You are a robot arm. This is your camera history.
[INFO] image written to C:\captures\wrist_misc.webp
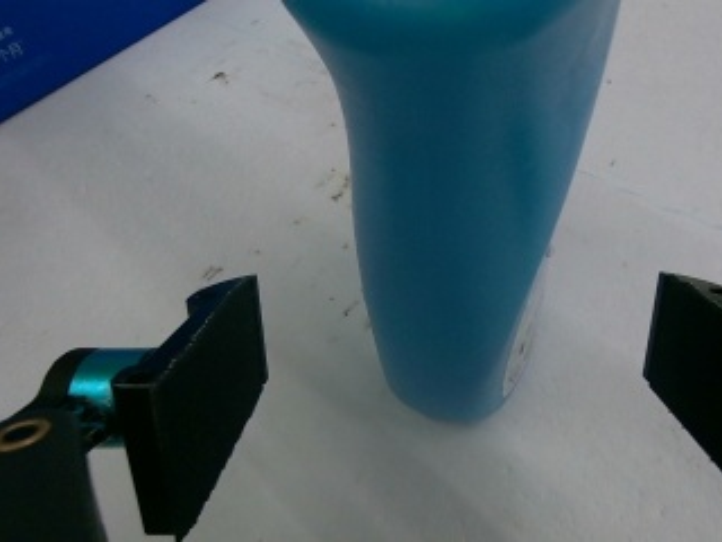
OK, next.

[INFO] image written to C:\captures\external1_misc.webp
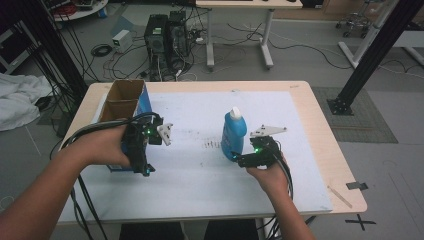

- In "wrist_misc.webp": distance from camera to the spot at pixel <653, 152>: 21.6 cm
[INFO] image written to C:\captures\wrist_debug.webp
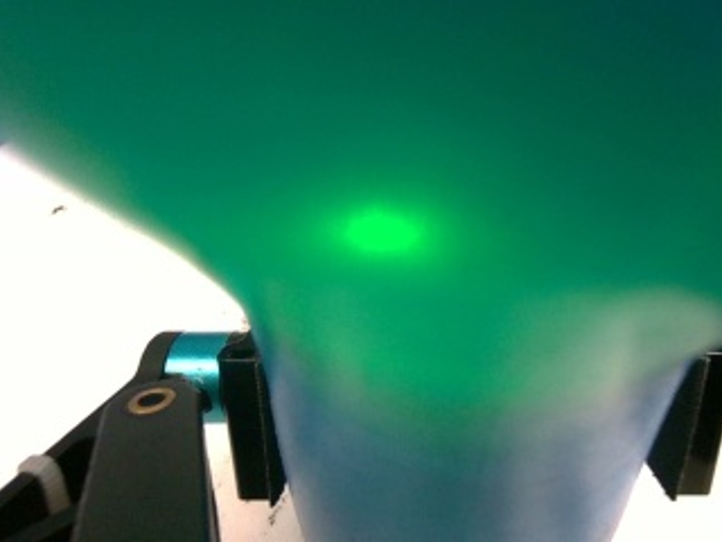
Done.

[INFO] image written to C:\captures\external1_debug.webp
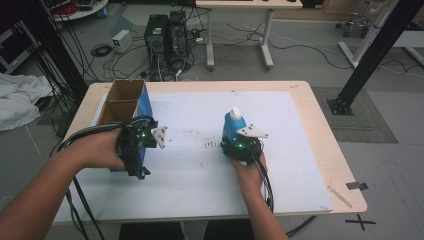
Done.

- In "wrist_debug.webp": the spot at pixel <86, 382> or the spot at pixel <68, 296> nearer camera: the spot at pixel <86, 382>
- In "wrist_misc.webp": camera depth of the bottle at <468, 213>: 8.0 cm
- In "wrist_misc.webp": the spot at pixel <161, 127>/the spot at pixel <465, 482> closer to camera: the spot at pixel <465, 482>
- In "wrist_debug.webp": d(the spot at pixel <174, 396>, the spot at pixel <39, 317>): 16.6 cm
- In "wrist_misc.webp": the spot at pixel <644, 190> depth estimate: 20.5 cm
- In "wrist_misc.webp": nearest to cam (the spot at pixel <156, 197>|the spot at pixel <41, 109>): the spot at pixel <156, 197>
